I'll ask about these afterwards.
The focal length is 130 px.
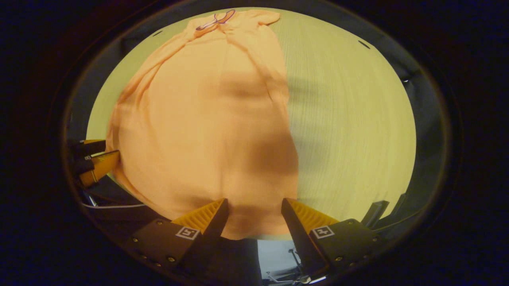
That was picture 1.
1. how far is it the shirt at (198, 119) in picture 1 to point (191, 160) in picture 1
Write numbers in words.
Five centimetres.
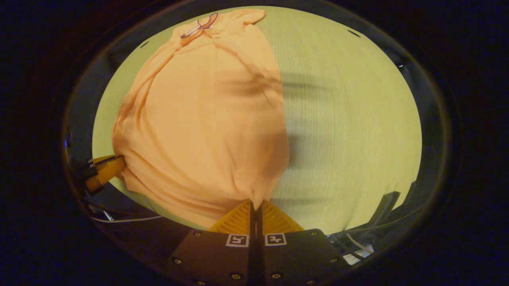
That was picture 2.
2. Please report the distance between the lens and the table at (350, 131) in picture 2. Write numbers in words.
Thirteen centimetres.
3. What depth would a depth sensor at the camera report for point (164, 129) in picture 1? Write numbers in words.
Thirteen centimetres.
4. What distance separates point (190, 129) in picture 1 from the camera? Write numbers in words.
Thirteen centimetres.
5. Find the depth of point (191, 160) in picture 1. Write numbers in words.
Thirteen centimetres.
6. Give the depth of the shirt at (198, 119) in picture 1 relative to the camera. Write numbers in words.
Thirteen centimetres.
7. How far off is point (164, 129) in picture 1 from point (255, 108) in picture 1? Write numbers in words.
Twelve centimetres.
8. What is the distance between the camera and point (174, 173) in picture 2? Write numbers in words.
Fourteen centimetres.
